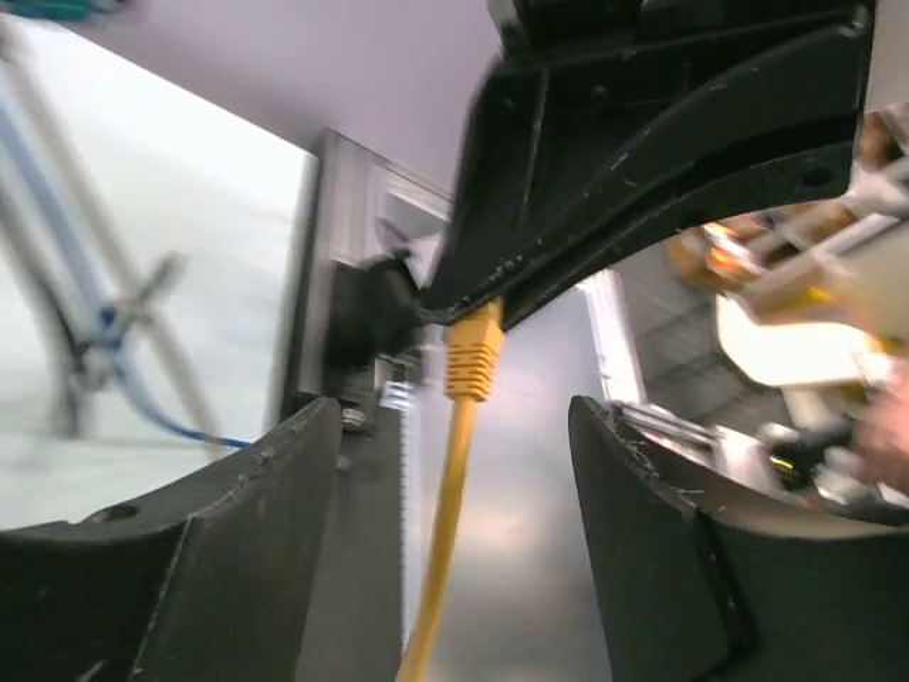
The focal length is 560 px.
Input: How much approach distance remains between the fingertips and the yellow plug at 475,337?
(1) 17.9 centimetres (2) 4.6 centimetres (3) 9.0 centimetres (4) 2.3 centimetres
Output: 4
